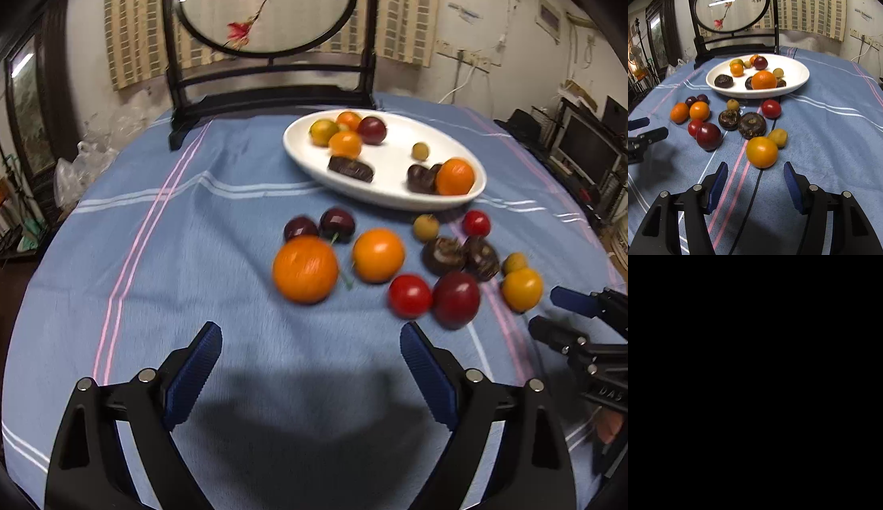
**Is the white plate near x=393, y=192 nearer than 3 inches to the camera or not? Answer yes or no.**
No.

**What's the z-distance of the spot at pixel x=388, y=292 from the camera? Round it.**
6 inches.

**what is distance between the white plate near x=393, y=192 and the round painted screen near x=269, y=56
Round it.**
13 inches.

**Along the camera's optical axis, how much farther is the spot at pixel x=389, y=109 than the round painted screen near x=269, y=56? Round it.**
6 inches.

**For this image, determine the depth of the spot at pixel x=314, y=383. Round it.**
5 inches.

